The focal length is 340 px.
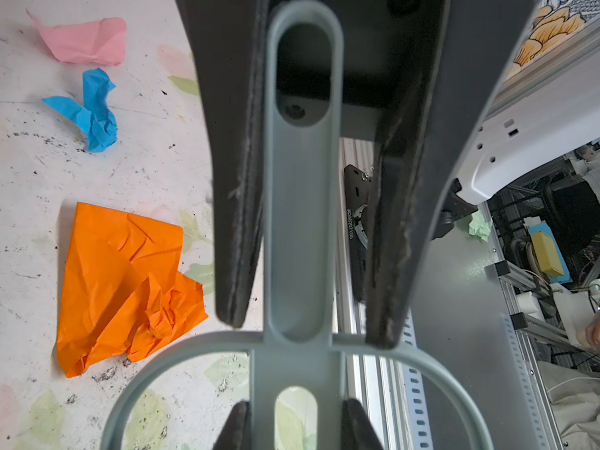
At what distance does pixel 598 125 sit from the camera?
0.284 meters

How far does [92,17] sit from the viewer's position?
0.322 metres

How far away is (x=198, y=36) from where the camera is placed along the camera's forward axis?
7.2 cm

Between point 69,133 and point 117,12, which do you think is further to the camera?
point 117,12

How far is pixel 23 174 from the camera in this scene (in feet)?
0.773

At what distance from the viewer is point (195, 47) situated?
0.236 ft

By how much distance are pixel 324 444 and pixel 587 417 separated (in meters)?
0.968

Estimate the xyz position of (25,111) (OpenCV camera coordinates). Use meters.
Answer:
(-0.205, -0.079, 0.252)

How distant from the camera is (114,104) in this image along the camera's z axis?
0.992 ft

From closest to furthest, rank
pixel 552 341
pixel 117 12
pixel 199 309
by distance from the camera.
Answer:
pixel 199 309, pixel 117 12, pixel 552 341

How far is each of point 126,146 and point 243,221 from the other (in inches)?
10.51

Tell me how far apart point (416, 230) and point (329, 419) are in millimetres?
53

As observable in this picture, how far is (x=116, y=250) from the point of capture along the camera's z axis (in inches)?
9.56

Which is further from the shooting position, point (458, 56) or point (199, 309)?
point (199, 309)

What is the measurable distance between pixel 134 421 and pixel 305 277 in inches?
8.06

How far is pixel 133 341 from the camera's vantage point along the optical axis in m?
0.222

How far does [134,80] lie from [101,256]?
176 mm

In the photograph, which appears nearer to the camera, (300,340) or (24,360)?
(300,340)

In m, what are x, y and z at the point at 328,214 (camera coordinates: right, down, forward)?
(0.007, -0.003, 0.089)

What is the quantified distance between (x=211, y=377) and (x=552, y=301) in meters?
0.946

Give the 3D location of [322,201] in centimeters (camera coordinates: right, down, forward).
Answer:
(0.6, -0.6, 8.9)

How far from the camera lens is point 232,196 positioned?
0.074 m

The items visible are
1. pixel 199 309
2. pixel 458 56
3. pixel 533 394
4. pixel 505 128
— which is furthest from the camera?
pixel 533 394
